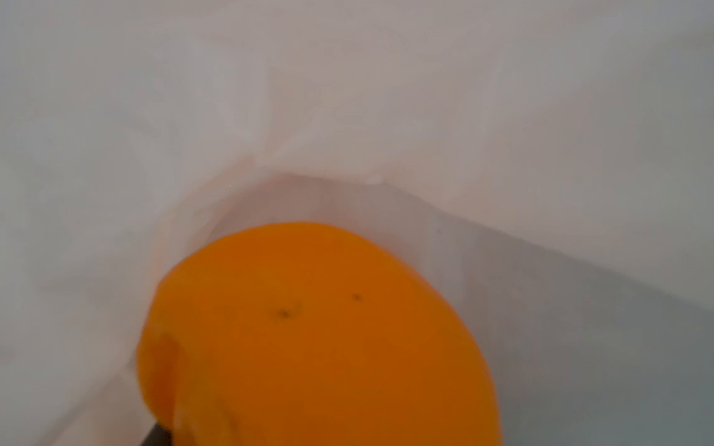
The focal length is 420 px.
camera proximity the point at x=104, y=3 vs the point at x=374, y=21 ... the point at x=374, y=21
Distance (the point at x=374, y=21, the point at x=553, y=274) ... 0.07 m
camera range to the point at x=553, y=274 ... 0.10 m
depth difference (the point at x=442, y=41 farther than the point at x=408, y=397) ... 0.02 m
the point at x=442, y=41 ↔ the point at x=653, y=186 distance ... 0.05 m
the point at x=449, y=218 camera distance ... 0.10 m
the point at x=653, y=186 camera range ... 0.09 m
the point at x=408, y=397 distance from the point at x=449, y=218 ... 0.04 m
